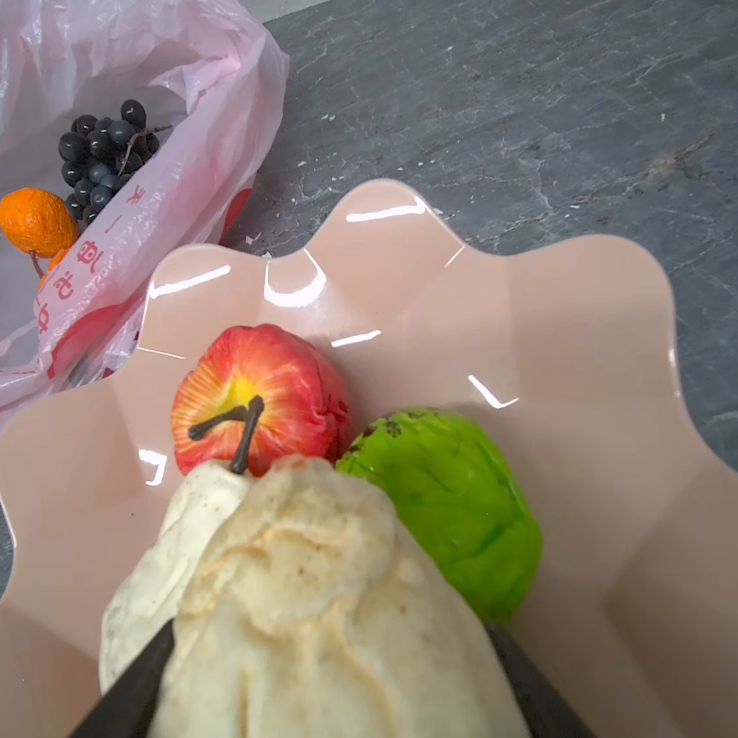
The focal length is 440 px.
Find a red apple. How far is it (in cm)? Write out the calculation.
Location: (258, 362)
Edges: (172, 410), (345, 390)
Span in the image = sqrt((345 - 172)**2 + (410 - 390)**2) = 174 px
Physical span ~ 6.1 cm
Depth = focal length * physical span / span in the image = 440 * 6.1 / 174 = 15.4 cm
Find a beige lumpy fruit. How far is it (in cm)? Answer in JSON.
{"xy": [332, 673], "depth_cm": 6.3}
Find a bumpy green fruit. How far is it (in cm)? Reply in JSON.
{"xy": [423, 453], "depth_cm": 12.1}
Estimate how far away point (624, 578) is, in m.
0.126
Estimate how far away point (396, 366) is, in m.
0.197
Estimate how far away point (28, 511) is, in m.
0.169
